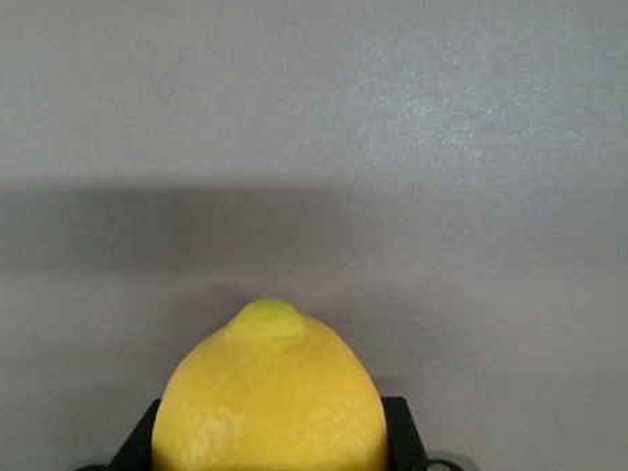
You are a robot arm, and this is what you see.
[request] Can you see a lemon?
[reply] Yes
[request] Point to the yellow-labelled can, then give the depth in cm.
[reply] This image doesn't seem to have a yellow-labelled can in it.
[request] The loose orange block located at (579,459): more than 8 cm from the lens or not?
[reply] I can't see the loose orange block here.
